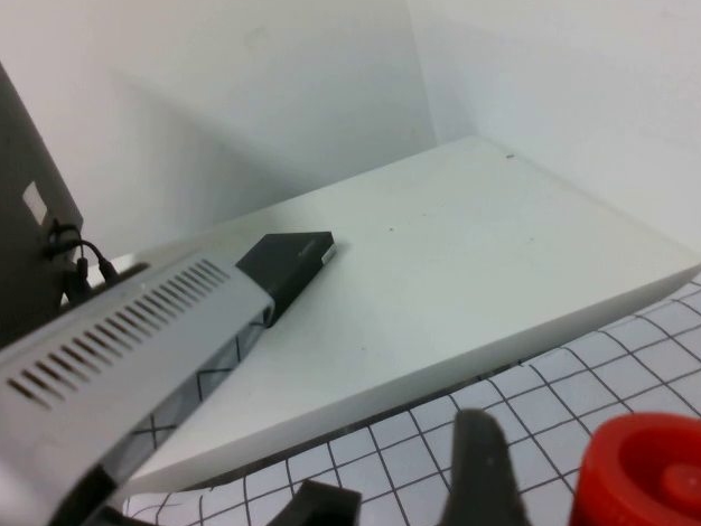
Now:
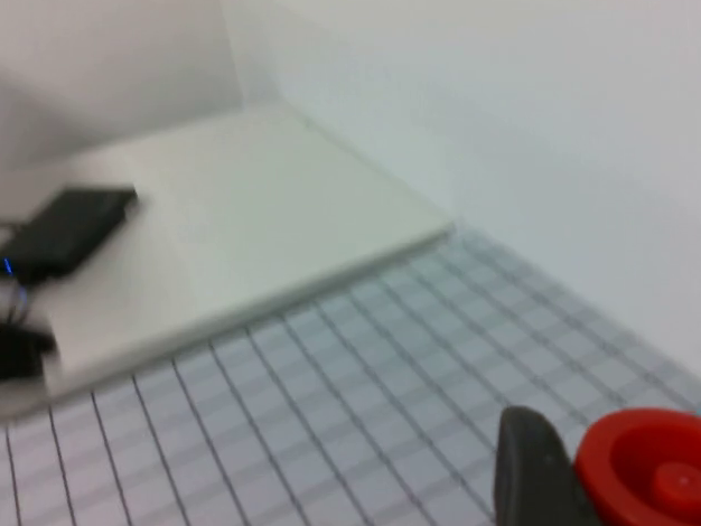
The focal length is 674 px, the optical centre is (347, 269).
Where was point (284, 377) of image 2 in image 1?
hidden
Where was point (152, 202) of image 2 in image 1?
[349, 247]
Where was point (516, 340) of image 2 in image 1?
out of view
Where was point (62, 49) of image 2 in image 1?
[262, 107]
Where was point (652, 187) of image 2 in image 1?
out of view
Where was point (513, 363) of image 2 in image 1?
out of view
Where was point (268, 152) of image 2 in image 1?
[466, 189]
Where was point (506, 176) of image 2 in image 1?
out of view
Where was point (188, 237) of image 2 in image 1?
[385, 283]
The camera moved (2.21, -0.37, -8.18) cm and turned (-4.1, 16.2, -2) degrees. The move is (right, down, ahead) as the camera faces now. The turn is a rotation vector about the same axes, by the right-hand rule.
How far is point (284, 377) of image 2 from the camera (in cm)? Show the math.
Same point in image 1: hidden, so can't triangulate
Estimated depth ≈ 66.5 cm
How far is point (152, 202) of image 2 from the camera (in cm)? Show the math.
Same point in image 1: (349, 247)
Lens distortion: small
With the camera's turn undone = (349, 247) rotated by (4.1, -16.2, 2) degrees = (155, 193)
Shift in y = 193 − 202 = -9 px, too small to triangulate
Estimated depth ≈ 100.8 cm
